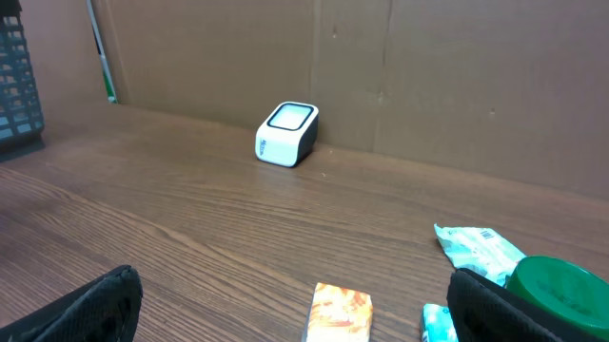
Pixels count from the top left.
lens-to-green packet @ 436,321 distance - 26.0 cm
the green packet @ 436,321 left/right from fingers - 11.3 cm to the right
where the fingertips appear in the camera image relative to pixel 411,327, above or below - above
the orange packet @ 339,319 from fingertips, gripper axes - 3.1 cm to the right, 15.0 cm down, 11.1 cm forward
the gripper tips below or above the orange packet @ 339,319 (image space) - above
